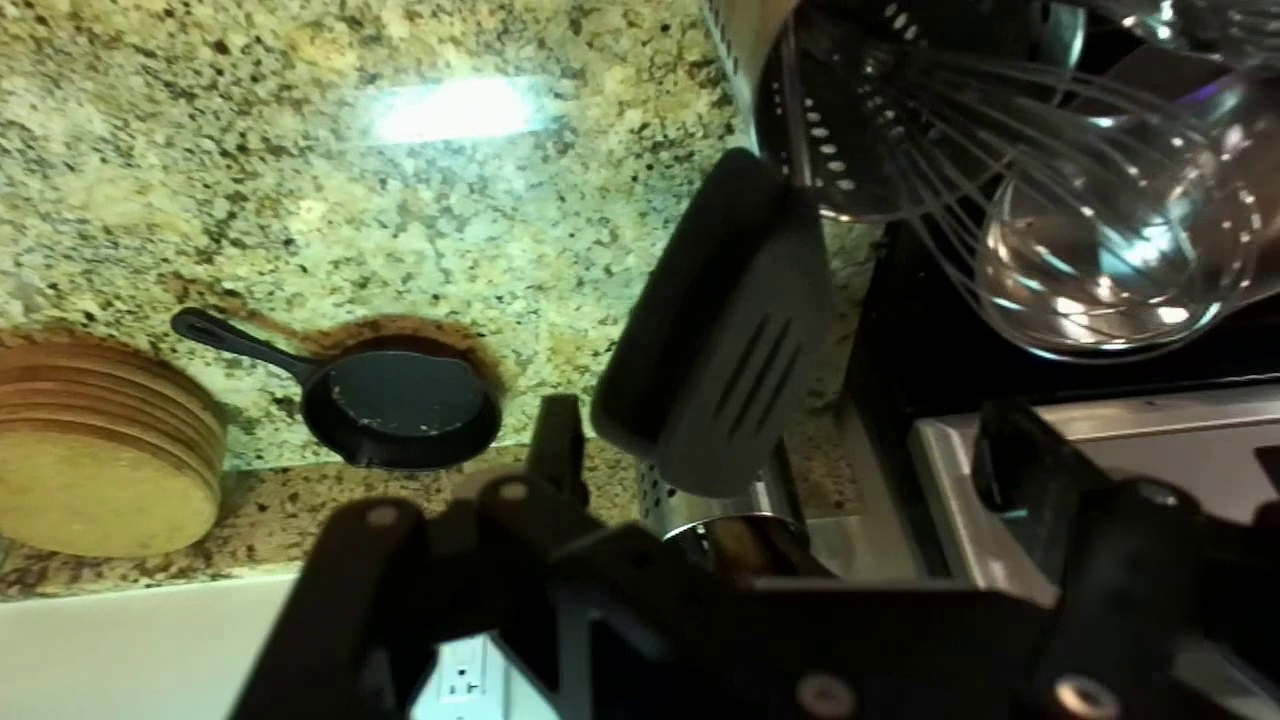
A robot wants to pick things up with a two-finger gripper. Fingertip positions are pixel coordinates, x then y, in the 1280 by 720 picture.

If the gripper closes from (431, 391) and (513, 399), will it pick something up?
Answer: Yes

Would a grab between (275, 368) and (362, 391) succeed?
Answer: Yes

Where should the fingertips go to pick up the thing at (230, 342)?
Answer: [[408, 385], [455, 327]]

